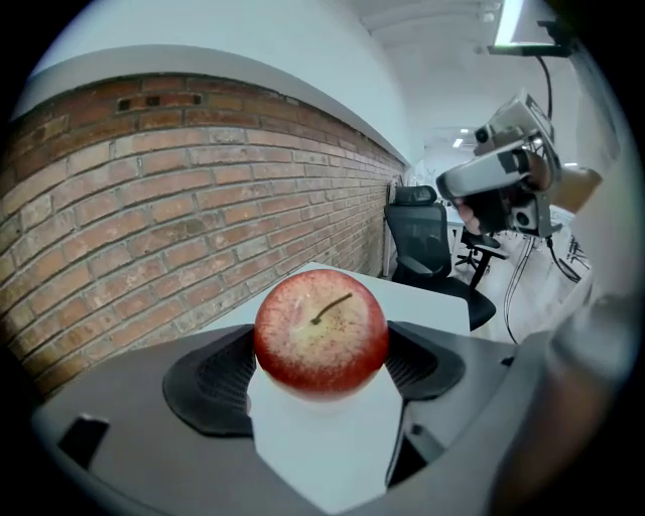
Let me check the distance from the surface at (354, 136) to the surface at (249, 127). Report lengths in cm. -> 74
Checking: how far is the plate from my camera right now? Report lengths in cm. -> No plate visible
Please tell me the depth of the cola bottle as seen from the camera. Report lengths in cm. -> Not in frame
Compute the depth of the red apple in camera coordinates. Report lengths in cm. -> 6
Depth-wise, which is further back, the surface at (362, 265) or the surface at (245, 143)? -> surface at (362, 265)
